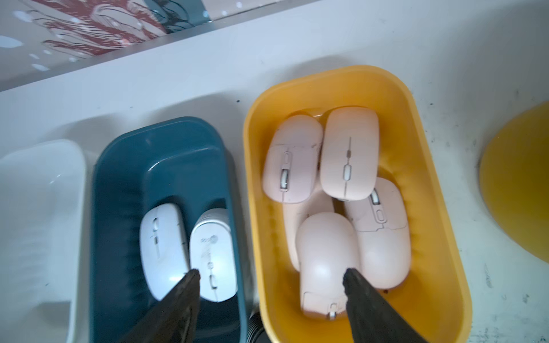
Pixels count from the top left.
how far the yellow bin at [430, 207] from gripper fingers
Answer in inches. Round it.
My estimate: 6 in.
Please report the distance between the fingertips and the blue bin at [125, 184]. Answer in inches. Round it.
Approximately 10 in.
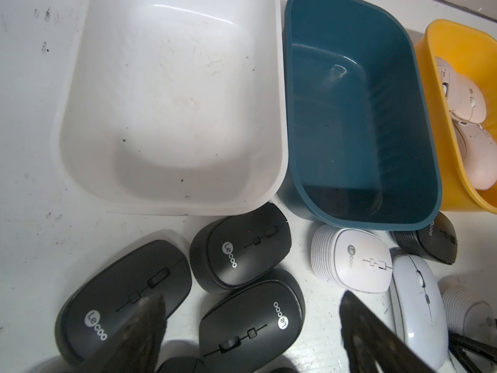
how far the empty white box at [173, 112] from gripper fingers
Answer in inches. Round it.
My estimate: 8 in.
